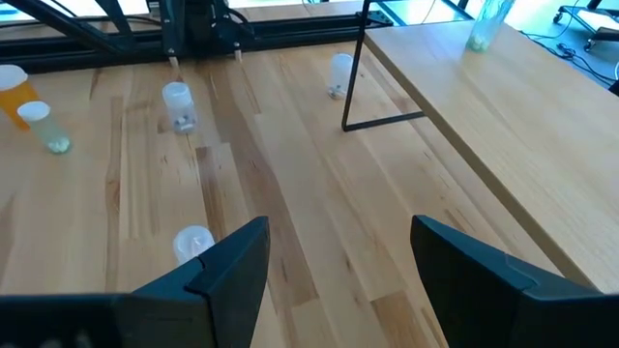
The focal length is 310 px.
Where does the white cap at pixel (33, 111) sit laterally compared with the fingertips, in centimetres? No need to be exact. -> 32 cm left.
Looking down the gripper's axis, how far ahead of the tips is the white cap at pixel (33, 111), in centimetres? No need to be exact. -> Approximately 25 cm.
